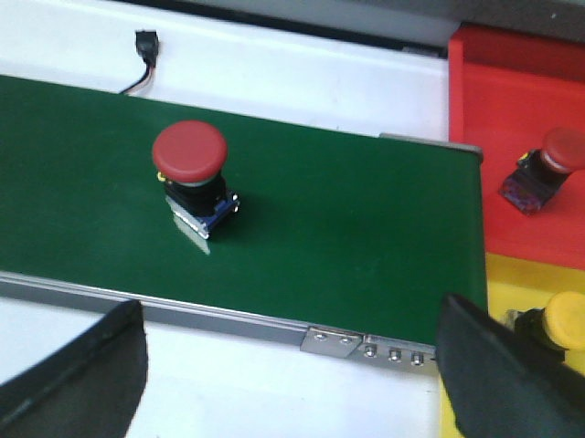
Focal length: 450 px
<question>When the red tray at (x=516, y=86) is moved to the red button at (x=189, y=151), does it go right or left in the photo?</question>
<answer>left</answer>
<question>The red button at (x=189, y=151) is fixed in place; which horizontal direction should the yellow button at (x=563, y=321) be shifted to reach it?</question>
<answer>left</answer>
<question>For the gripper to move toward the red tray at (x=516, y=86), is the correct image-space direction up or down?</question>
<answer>up</answer>
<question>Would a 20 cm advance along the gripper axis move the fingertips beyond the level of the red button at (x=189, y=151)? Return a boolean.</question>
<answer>true</answer>
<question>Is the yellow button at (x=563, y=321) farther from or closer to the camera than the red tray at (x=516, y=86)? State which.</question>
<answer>closer</answer>
